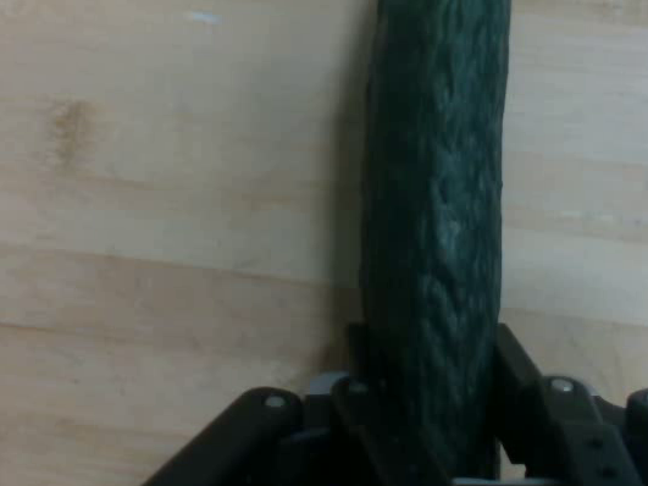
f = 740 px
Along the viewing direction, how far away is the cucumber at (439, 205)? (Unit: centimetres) 15.2
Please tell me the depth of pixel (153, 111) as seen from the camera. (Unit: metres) 0.224
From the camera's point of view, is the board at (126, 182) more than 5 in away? yes
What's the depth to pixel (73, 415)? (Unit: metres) 0.208
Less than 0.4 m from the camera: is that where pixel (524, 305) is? yes
